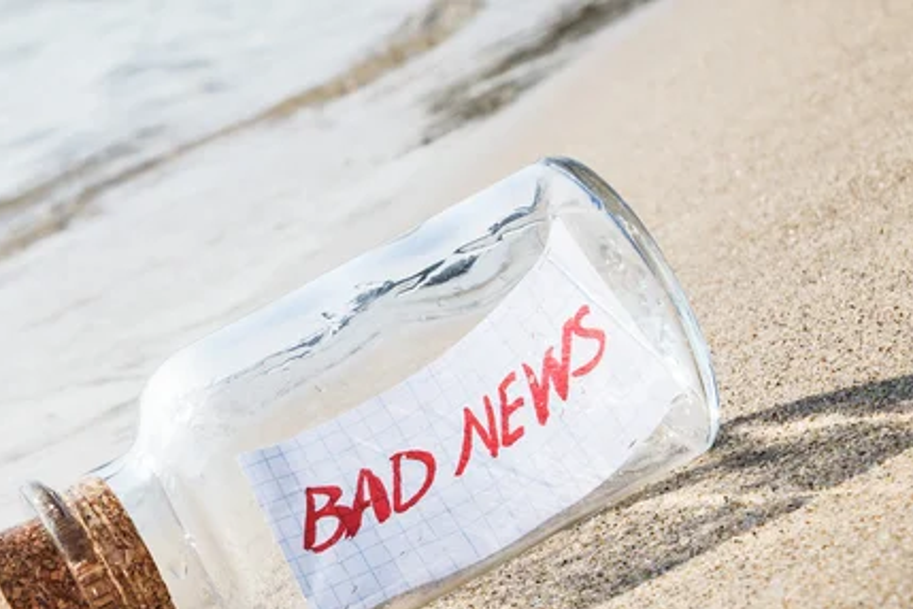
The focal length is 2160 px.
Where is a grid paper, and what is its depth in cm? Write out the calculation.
Location: (441, 431)
Edges: (292, 567), (633, 328)
Span in pixels = √((633 - 292)² + (567 - 328)²) = 416 px
True span ≈ 6.4 cm
Depth = focal length · true span / span in pixels = 2160 · 6.4 / 416 = 33.2 cm
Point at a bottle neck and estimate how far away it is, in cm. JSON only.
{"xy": [167, 544], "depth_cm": 33.0}
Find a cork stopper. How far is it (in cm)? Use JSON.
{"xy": [81, 601], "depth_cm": 31.4}
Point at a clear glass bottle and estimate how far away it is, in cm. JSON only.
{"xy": [377, 435], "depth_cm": 33.0}
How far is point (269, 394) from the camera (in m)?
0.344
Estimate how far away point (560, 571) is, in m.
0.337
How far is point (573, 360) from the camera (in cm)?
33.4
